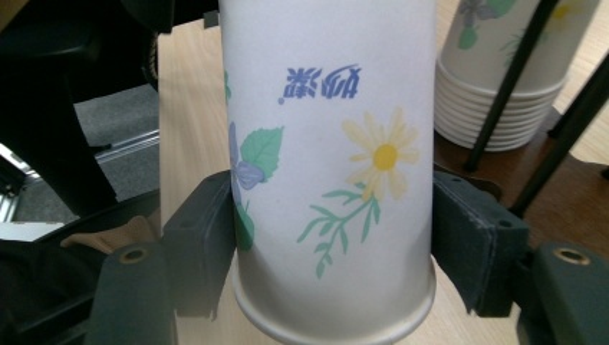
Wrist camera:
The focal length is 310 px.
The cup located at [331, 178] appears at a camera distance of 58mm.
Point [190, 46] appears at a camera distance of 376mm.
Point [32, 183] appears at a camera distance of 1239mm.
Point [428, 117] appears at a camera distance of 65mm.
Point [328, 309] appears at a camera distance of 64mm.
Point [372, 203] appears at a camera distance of 60mm.
